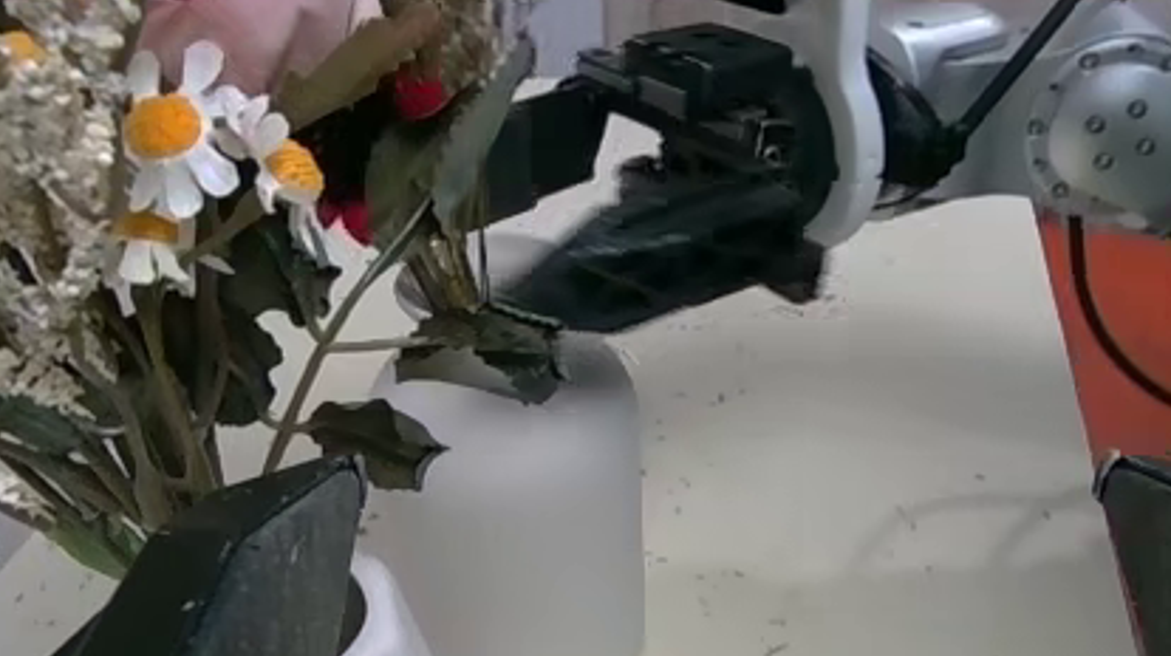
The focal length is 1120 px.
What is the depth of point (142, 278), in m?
0.131
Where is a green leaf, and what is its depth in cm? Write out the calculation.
Location: (374, 431)
Edge pixels: (324, 405), (423, 471)
Size in pixels = √((423 - 324)² + (471 - 405)²) = 119 px
Real size ≈ 1.8 cm
Depth = focal length × real size / size in pixels = 1120 × 1.8 / 119 = 16.9 cm
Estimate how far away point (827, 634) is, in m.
0.364
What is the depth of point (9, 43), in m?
0.106
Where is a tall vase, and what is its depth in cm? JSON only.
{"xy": [513, 552], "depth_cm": 29.0}
